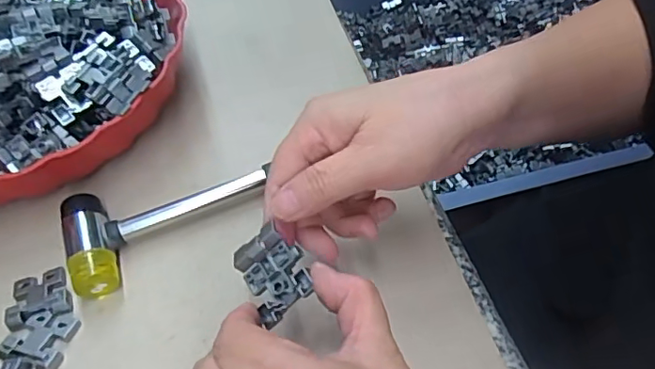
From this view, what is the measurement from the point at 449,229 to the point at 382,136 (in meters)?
0.104

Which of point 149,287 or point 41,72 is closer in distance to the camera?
point 149,287

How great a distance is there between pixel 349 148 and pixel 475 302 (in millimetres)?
115

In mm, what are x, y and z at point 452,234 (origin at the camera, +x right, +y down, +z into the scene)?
(74, 30, 309)

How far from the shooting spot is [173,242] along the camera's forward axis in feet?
1.059

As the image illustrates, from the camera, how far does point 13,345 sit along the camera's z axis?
11.19 inches

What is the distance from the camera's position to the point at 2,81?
32.9cm

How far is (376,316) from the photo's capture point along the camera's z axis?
21.6 centimetres

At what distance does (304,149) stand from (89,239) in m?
0.141

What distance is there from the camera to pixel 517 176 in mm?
330

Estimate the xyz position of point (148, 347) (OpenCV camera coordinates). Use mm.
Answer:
(-92, 86, 282)

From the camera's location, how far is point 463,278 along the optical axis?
0.291 metres

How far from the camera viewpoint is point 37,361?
11.07 inches

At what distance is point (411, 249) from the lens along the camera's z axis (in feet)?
0.986

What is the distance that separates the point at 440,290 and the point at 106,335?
0.182 m

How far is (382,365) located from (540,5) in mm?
775

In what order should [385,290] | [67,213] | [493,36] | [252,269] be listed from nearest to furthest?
[252,269], [385,290], [67,213], [493,36]

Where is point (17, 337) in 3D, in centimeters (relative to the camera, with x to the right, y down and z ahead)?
(-16.3, 8.1, 28.9)

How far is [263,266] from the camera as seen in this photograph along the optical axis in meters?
0.254

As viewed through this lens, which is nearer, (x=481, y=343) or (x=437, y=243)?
(x=481, y=343)

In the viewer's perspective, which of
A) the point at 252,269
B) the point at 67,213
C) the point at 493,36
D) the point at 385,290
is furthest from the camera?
the point at 493,36

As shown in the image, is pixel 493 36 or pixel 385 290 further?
pixel 493 36

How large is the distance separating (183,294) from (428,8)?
0.608 meters
